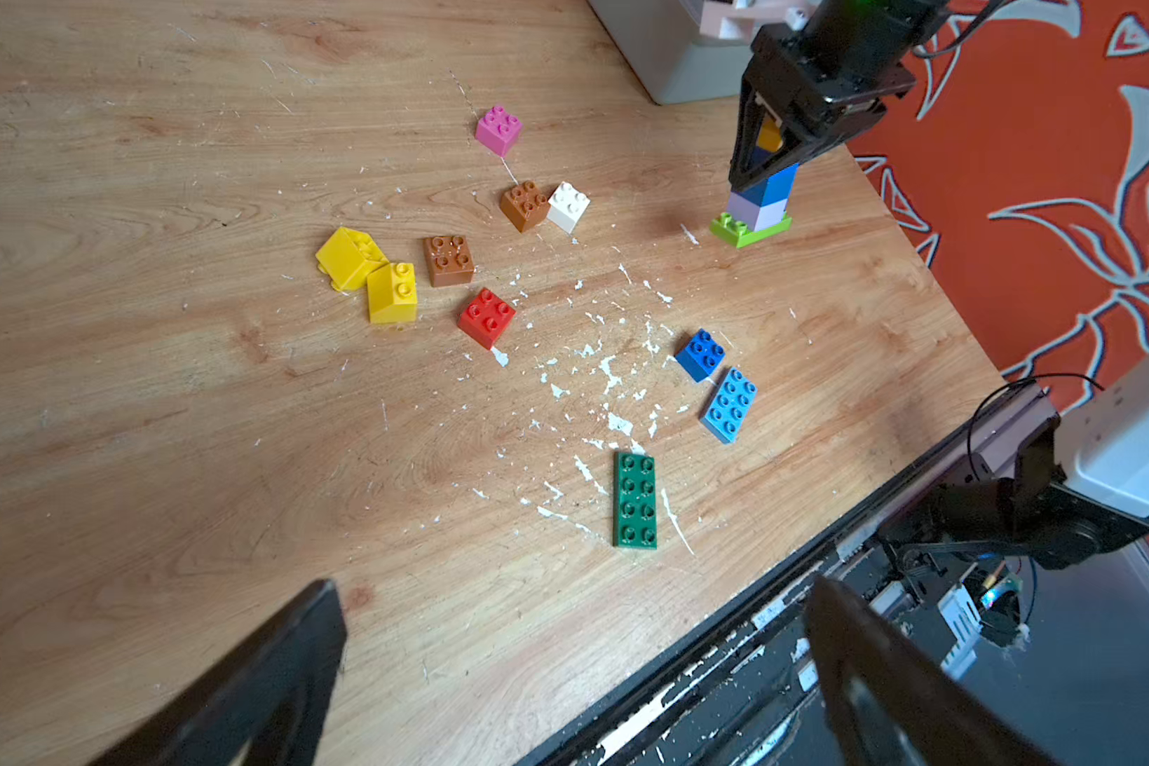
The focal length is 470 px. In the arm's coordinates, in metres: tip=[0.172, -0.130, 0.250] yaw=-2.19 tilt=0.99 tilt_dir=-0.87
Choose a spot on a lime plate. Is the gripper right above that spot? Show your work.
Lime plate: pixel (735, 229)
Going straight down, the gripper lands at: (436, 594)
Gap right in the picture ≈ 0.222 m
Gap up in the picture ≈ 0.277 m
Picture right, in the arm's axes = (cos(yaw), sin(yaw)) = (cos(-2.19), sin(-2.19)) = (-0.580, -0.814)
Picture up, in the arm's axes = (-sin(yaw), cos(yaw)) = (0.814, -0.580)
Move = gap right * picture right + gap up * picture up = 0.222 * (-0.580, -0.814) + 0.277 * (0.814, -0.580) = (0.097, -0.341) m
Goal = tip + move = (0.172, -0.130) + (0.097, -0.341) = (0.269, -0.471) m
Length of the move = sqrt(0.097^2 + (-0.341)^2) = 0.355 m
Lined up (within 0.02 m)? 0.355 >= 0.02, so no
